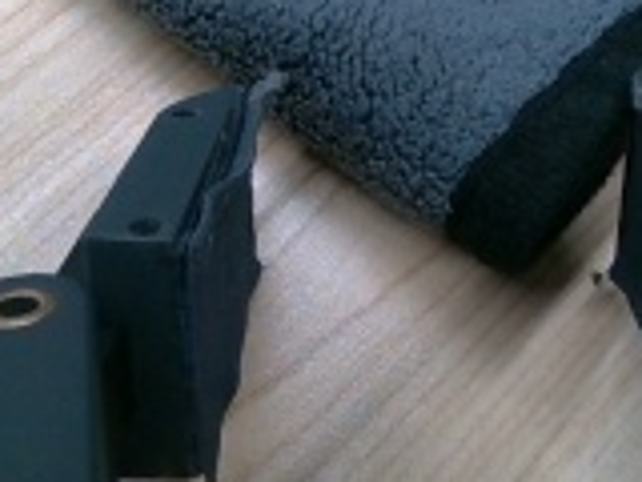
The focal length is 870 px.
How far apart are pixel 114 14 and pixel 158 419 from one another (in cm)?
6.9

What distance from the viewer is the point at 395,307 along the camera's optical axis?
11.0 centimetres

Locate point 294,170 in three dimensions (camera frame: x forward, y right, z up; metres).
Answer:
(0.103, -0.003, 0.008)

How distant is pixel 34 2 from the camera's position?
0.413 feet

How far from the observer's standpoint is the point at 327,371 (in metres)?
0.107

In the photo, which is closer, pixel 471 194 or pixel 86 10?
pixel 471 194

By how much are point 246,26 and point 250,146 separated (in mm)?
23

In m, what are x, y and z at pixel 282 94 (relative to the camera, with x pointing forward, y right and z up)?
(0.102, -0.004, 0.017)

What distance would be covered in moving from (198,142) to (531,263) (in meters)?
0.044

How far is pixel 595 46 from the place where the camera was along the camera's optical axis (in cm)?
10.3

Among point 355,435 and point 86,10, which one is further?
point 86,10

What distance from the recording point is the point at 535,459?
10.4 centimetres

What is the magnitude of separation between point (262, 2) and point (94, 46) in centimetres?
3.2

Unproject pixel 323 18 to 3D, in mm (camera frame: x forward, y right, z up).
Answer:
(102, 0, 27)

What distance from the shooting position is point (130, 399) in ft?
0.247

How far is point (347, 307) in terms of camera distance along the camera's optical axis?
0.110 m

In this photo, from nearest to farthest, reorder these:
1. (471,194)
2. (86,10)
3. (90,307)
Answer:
(90,307)
(471,194)
(86,10)

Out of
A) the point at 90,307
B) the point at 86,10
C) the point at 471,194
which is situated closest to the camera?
the point at 90,307

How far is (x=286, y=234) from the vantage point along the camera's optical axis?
0.113 m

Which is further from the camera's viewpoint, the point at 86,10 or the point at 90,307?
the point at 86,10

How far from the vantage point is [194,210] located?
7.6 cm
